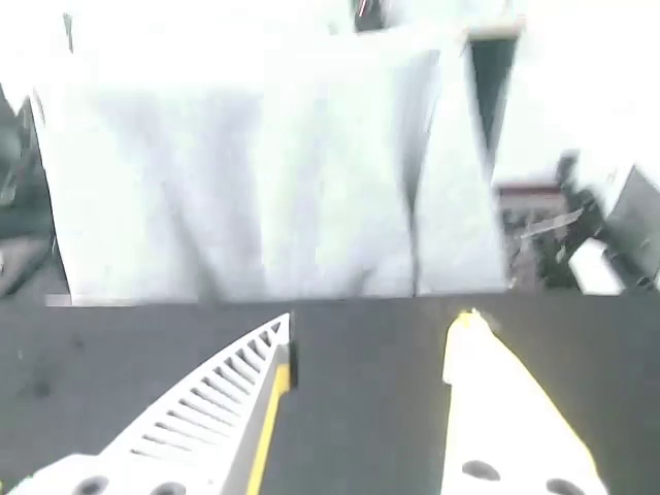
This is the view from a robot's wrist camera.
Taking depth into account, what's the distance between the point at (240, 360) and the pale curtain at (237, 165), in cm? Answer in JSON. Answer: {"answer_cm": 39.4}
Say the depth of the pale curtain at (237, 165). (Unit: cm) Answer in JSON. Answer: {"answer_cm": 47.7}
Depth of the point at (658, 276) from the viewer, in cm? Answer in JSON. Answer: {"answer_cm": 108.7}
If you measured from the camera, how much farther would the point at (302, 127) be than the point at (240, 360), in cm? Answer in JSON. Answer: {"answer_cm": 35.7}
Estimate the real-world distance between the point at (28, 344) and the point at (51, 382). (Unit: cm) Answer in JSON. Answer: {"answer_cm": 6.2}
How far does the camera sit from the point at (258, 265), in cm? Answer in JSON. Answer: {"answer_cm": 54.9}
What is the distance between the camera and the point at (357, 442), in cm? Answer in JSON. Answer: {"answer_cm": 37.4}
